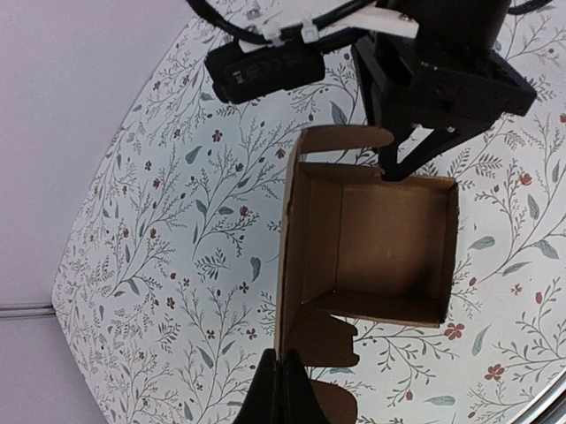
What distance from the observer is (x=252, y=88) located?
0.129 metres

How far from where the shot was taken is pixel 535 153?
20.8 centimetres

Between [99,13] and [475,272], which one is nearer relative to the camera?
[475,272]

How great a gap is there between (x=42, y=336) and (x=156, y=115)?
0.618 metres

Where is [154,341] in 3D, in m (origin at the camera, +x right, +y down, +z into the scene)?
(-0.190, 0.201, 0.397)

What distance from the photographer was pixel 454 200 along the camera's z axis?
21.6cm

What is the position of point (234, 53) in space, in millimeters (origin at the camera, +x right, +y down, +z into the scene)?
(-20, -67, 119)

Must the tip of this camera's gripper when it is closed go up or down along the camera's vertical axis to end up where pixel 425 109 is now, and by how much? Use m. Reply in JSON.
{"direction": "up", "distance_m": 0.096}

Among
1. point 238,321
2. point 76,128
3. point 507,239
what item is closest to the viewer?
point 507,239

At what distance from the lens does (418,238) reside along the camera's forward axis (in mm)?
250

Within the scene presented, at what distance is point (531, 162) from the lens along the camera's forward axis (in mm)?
210

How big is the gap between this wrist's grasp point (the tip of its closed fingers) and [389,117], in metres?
0.110

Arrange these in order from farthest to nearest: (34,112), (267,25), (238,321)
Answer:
(34,112) > (238,321) > (267,25)

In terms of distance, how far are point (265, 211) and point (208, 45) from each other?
286 millimetres

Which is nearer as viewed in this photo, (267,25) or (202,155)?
(267,25)

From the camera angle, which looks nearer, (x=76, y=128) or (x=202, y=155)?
(x=202, y=155)

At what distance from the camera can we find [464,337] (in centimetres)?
22.2

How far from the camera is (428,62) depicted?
0.089 metres

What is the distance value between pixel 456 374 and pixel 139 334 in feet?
1.432

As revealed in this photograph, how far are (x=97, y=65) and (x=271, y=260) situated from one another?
41.6 cm

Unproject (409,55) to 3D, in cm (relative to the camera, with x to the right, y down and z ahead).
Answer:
(4.9, -5.8, 9.7)

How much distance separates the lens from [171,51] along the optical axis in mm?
459

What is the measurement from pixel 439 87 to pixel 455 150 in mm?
186

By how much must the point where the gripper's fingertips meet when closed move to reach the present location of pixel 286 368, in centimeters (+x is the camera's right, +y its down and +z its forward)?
(0.2, -0.6, -1.4)

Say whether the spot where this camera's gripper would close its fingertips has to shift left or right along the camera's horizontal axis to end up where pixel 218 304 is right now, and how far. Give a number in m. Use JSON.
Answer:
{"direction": "left", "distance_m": 0.075}

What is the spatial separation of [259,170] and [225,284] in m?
0.140

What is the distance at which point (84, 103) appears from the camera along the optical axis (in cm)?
42.2
